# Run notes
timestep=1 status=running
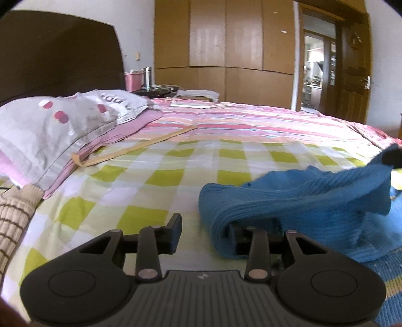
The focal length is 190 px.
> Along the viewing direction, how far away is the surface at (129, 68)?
1.42 m
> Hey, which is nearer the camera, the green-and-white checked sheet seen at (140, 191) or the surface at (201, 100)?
the green-and-white checked sheet seen at (140, 191)
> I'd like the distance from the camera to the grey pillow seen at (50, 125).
0.28 m
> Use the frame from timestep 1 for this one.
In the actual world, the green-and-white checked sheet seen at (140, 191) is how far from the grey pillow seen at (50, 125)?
0.26 m
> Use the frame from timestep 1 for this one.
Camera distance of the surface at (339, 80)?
2.15 m
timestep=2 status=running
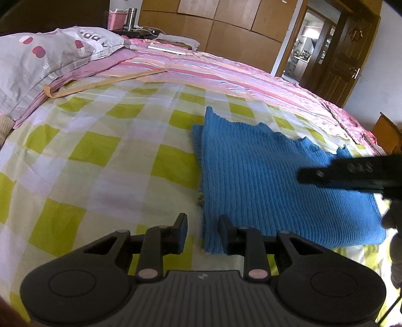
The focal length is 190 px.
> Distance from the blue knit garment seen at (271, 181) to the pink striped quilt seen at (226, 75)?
0.60 m
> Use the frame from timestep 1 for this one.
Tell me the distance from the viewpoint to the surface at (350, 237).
0.15 m
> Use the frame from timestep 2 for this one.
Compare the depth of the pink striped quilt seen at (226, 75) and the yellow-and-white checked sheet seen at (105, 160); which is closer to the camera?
the yellow-and-white checked sheet
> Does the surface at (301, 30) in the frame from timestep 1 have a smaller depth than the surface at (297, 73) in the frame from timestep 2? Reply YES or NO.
YES
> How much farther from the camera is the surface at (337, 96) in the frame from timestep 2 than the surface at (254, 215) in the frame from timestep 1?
1.81 m
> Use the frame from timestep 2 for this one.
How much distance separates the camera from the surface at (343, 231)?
0.19 m
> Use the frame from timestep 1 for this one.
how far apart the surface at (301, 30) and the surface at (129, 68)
2.43 m
